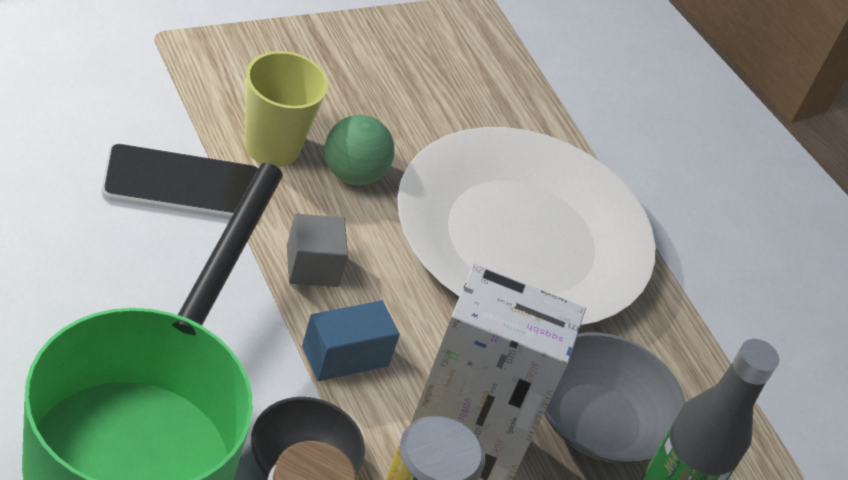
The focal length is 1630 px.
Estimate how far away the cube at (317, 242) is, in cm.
146.5
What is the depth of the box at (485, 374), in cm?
126.6
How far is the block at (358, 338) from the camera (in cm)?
140.9
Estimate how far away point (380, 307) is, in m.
1.398
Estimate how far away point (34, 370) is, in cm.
122.3
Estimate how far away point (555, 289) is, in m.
1.520
